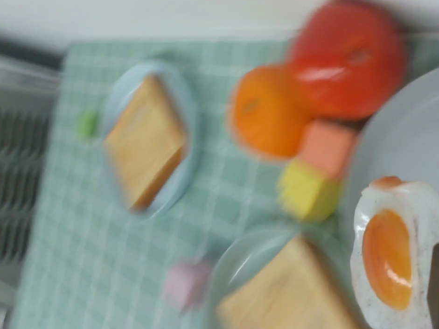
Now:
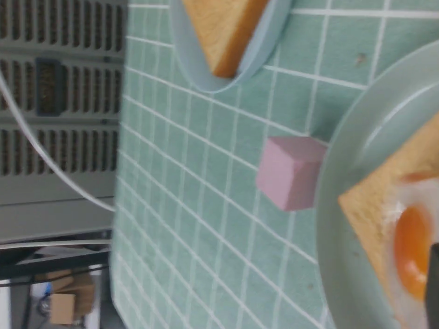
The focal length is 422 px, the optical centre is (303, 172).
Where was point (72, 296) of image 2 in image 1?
out of view
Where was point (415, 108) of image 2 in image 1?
[261, 256]
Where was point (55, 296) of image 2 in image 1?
out of view
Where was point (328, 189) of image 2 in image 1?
[210, 303]
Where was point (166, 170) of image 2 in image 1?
[78, 275]
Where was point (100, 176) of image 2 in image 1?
[0, 274]
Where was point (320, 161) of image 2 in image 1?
[206, 283]
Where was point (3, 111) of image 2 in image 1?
out of view
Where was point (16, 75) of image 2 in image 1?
out of view
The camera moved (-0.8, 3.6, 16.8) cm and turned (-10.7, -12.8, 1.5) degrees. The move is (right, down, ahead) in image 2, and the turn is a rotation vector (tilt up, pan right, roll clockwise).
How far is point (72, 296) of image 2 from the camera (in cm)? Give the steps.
In image 1: out of view, so can't triangulate
Depth ≈ 209.7 cm
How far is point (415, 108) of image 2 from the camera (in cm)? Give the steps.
In image 1: (261, 256)
Lens distortion: small
Corrected for the turn = (261, 256) rotated by (10.7, 12.8, -1.5) degrees = (357, 176)
Shift in y = 176 - 108 = 68 px
Pixels from centre = 176 - 172 = 4 px
Depth = (focal length · move down - pixels from centre · move ahead) / shift = (422 · 3.6 - 4 · 16.8) / 68 = (1519.2 - 67.2) / 68 = 1452 / 68 = 21.4 cm
